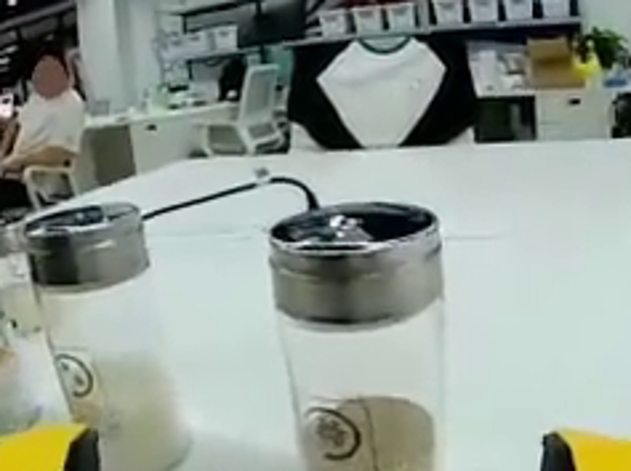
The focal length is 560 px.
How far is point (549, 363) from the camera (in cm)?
29.0
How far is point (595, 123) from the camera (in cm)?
252.7
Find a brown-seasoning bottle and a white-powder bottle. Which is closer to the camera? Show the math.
Brown-seasoning bottle: at (360, 379), depth ≈ 15.9 cm
White-powder bottle: at (107, 341), depth ≈ 21.2 cm
Compare the depths: 15.9 < 21.2
Answer: brown-seasoning bottle
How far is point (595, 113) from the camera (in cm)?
252.2
